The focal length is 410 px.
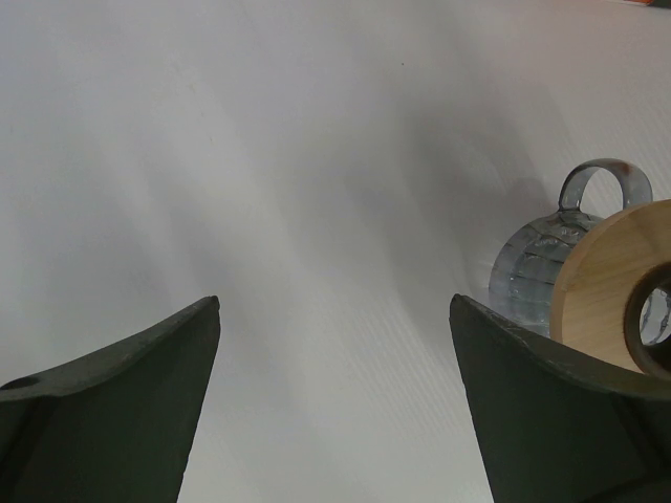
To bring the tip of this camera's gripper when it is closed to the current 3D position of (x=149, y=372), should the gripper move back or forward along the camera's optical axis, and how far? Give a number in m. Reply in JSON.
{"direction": "back", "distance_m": 0.056}

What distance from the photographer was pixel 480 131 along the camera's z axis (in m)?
0.292

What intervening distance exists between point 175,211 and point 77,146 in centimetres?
8.4

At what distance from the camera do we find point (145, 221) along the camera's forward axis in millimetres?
289

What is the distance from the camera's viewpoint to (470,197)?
0.292 m

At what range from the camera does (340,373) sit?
29.3 centimetres

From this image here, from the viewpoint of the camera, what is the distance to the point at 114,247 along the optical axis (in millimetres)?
289

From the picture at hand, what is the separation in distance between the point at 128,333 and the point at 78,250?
69mm

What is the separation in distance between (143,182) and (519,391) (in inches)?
10.96

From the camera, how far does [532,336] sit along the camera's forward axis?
0.102 meters

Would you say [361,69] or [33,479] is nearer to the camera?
[33,479]

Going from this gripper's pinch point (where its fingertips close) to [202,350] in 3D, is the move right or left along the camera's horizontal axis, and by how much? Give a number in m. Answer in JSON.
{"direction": "left", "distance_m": 0.042}

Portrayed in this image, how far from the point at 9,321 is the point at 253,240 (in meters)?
0.182

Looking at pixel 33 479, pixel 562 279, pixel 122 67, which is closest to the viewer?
pixel 33 479

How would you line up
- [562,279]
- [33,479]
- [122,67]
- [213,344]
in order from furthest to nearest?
[122,67], [562,279], [213,344], [33,479]

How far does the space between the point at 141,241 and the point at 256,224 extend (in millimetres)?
83

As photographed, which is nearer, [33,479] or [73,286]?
[33,479]

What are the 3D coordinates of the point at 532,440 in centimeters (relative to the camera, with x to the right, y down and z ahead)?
(4.1, 4.0, 8.7)

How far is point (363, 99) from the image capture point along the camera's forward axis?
0.952 feet

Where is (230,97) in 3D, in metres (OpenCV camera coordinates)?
(-0.077, -0.111, 0.289)

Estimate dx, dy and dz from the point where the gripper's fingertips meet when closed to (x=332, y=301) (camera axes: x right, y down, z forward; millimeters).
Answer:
(-3, 15, 142)

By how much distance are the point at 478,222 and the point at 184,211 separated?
8.26 inches

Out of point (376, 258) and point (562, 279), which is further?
point (376, 258)

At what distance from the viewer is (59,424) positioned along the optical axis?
0.064m

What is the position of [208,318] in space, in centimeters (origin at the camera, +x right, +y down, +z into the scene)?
(-4.3, 2.1, 13.5)

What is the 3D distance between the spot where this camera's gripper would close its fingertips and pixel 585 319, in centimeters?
12.2

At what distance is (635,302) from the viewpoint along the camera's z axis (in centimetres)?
18.8
